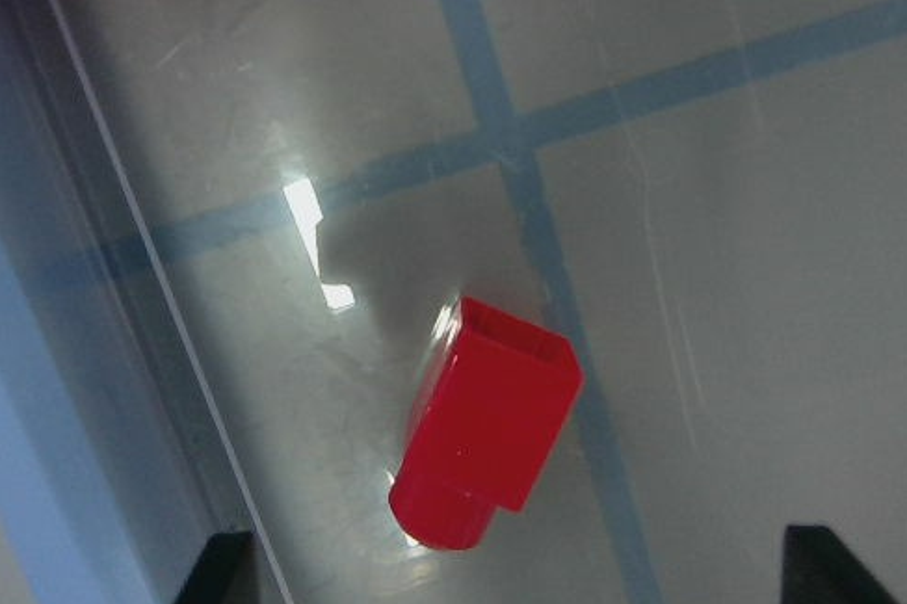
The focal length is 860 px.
<question>The gripper tips — how far from the block near (489, 432)?</question>
<answer>45 millimetres</answer>
